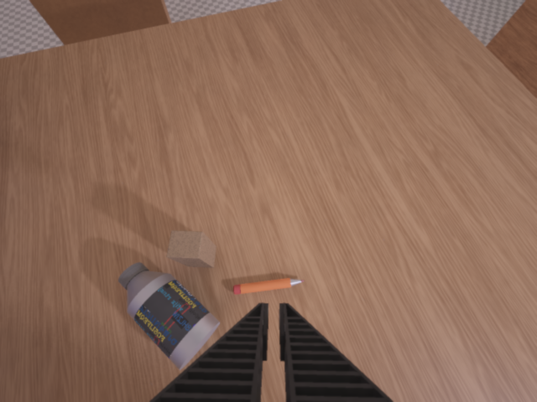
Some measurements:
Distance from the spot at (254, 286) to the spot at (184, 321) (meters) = 0.088 m
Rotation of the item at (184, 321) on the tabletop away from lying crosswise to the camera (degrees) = 40 deg
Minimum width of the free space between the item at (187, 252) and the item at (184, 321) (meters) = 0.017 m
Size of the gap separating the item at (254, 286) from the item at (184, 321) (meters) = 0.034 m
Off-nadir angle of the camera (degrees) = 22 deg
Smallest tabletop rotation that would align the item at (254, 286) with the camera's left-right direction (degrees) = 7 deg
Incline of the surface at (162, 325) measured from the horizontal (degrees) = 11 deg
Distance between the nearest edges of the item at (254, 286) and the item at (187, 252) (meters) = 0.035 m
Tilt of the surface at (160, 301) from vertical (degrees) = 74 deg
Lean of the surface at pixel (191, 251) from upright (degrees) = 90 deg
